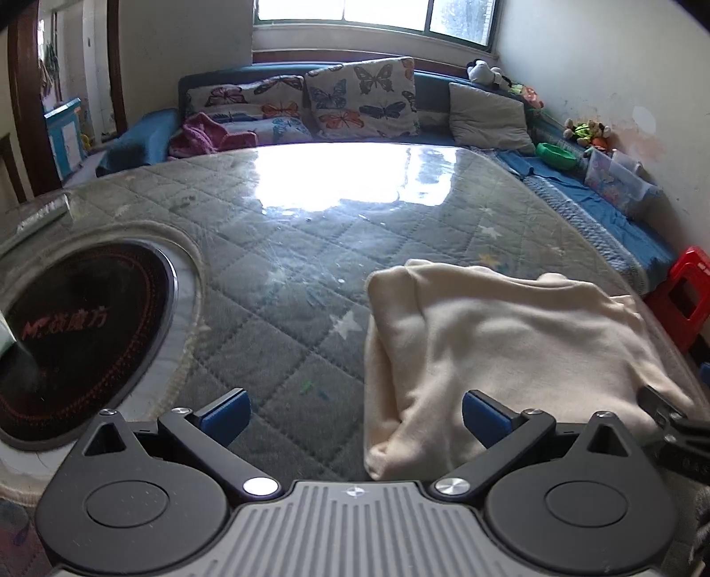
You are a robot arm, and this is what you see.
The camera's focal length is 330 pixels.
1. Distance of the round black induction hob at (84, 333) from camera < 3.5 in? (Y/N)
N
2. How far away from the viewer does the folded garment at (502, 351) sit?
7.8 in
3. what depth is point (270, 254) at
11.1 in
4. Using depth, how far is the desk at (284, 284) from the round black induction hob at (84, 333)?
7.2 in
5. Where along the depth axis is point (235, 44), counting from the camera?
50.0 in
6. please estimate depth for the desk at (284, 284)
10.1 in
